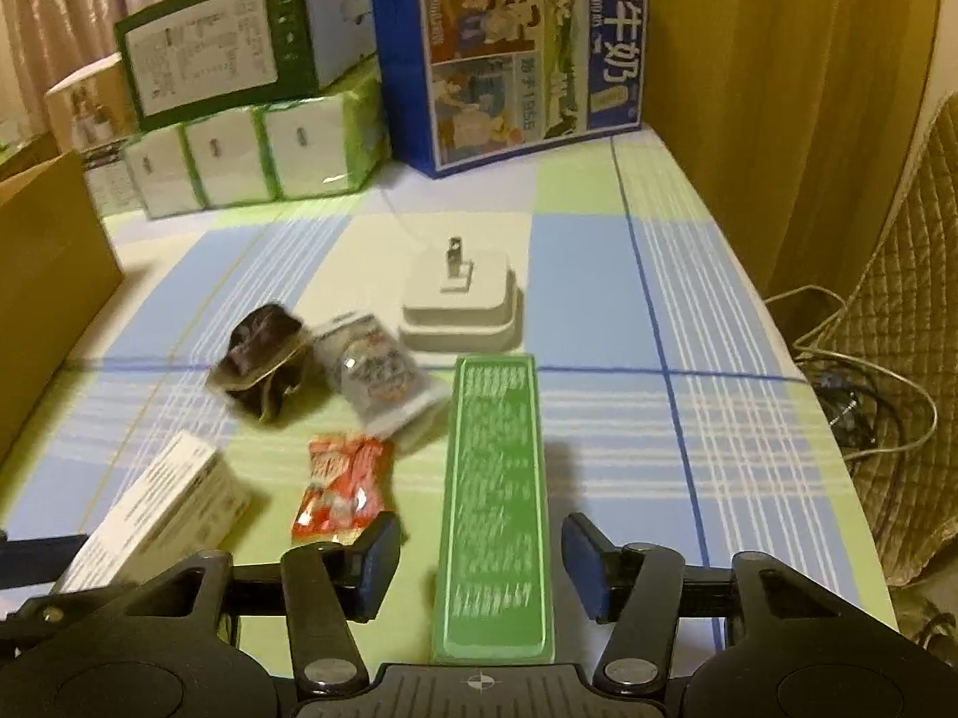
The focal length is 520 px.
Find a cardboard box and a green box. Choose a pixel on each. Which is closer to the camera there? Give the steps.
Cardboard box: pixel (509, 49), depth ≈ 38.2 cm
Green box: pixel (494, 608), depth ≈ 10.0 cm
Depths: 10.0 < 38.2
Closer to the camera: green box
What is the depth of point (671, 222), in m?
0.37
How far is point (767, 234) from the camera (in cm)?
66.8
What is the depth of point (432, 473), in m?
0.23
